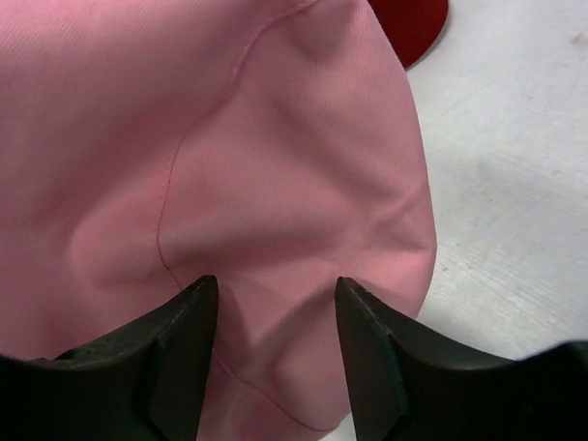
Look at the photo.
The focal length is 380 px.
1. To place a caption next to the red cap at pixel (412, 23) inside the gap between the red cap at pixel (412, 23) and the gripper, should it sit to the left or right of the red cap at pixel (412, 23)?
Left.
2. If you edit the photo so the red cap at pixel (412, 23) and the pink hat at pixel (163, 142) trade places, would the pink hat at pixel (163, 142) then be on the left or right of the red cap at pixel (412, 23)?
Right.
